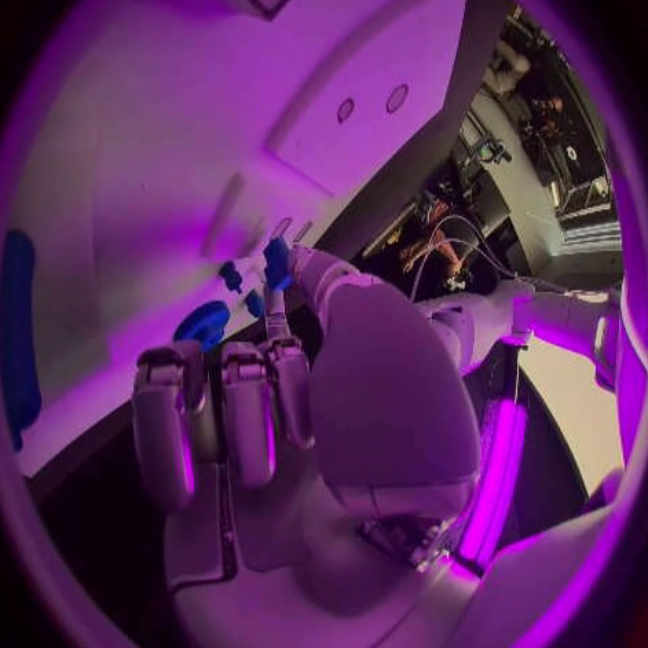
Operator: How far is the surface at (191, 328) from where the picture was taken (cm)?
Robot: 13.8 cm
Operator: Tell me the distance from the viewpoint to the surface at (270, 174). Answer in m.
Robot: 0.090 m
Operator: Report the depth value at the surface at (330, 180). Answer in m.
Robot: 0.136 m
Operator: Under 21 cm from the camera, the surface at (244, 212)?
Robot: Yes
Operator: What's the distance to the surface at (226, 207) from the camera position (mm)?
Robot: 85 mm
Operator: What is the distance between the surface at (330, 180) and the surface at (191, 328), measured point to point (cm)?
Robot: 15.6 cm
